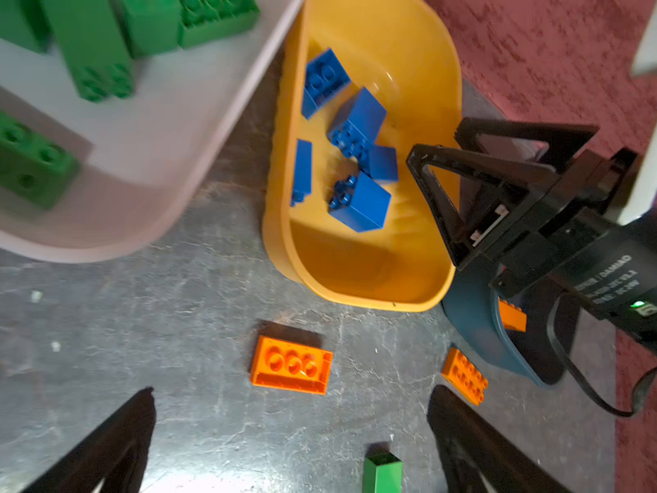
Please estimate how far the loose orange lego at (x=291, y=369) lies ahead of the gripper tips along its pointing axis. Reply in plain English. The axial distance from the jaws to the loose orange lego at (x=291, y=369) is 9.4 centimeters.
